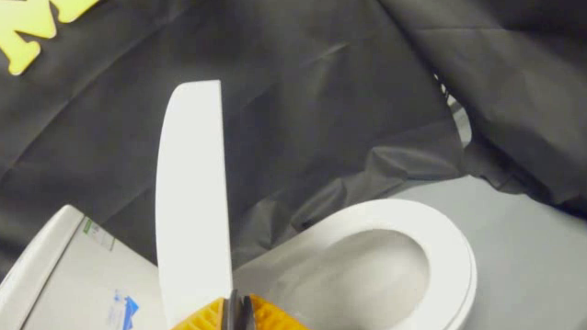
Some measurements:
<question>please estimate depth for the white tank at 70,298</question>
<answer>285 mm</answer>
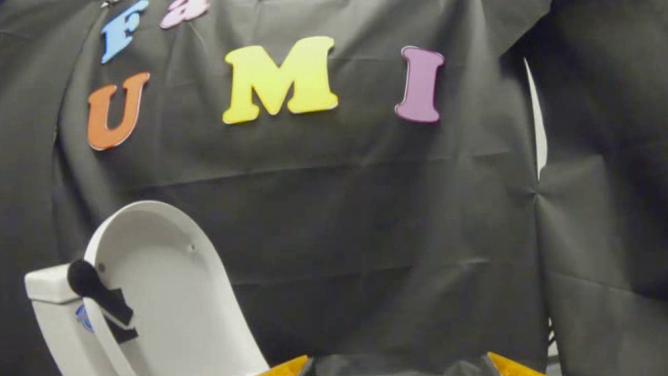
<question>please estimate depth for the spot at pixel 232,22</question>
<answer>1104 mm</answer>
